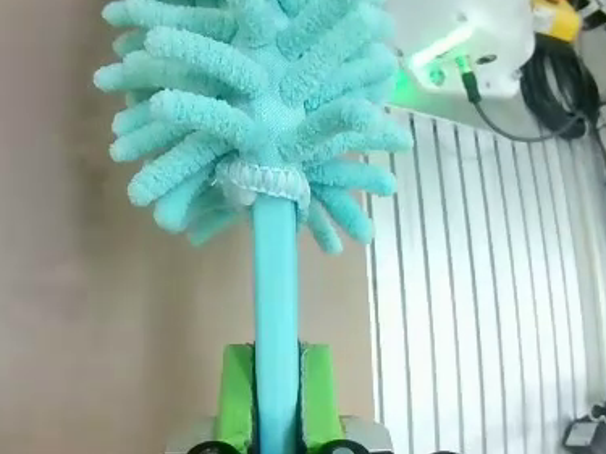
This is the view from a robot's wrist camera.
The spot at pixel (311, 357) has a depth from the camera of 139 millimetres.
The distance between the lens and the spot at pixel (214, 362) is 263 millimetres.
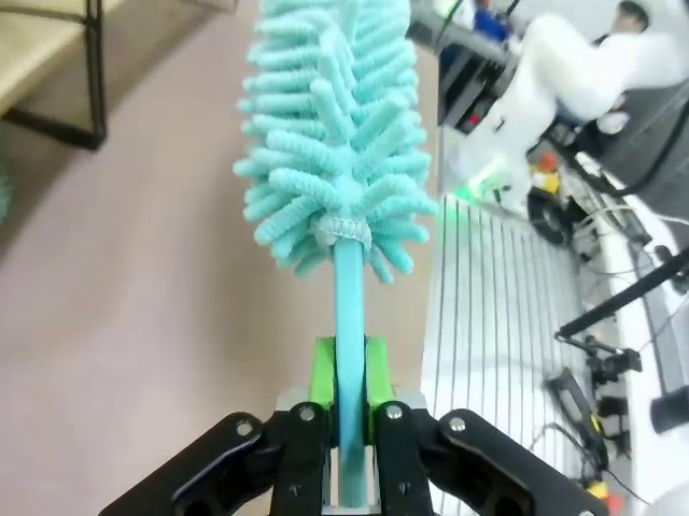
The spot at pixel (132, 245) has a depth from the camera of 340 millimetres.
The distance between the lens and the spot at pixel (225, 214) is 396 millimetres.
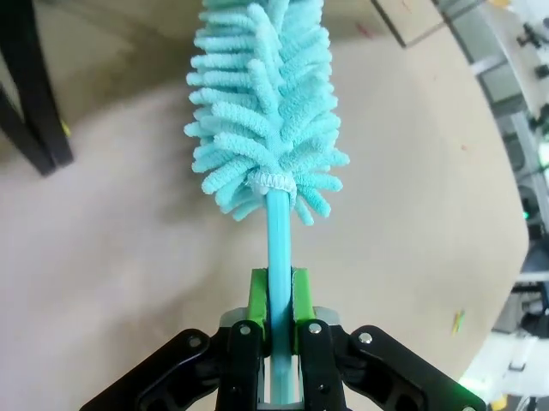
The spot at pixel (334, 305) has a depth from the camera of 245 millimetres.
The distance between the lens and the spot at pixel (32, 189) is 156 millimetres.
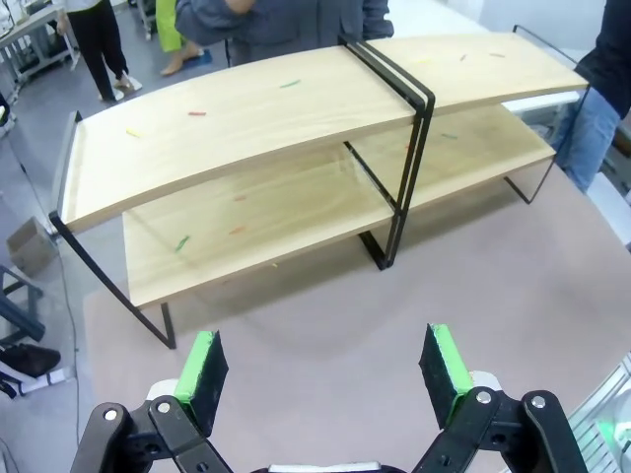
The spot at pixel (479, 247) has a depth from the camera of 670 millimetres.
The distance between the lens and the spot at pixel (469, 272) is 640 millimetres.
